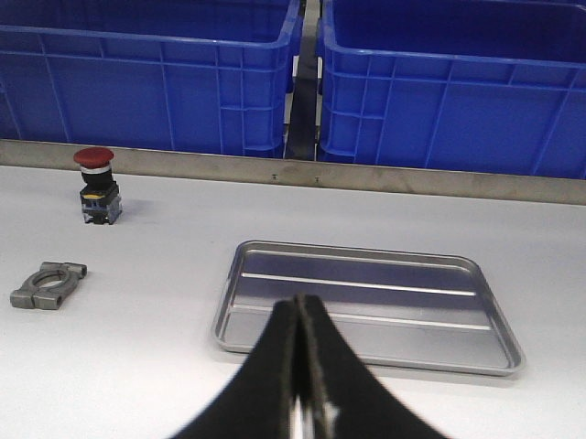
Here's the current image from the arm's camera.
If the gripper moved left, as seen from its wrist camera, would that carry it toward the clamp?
Yes
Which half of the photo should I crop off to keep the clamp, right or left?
Right
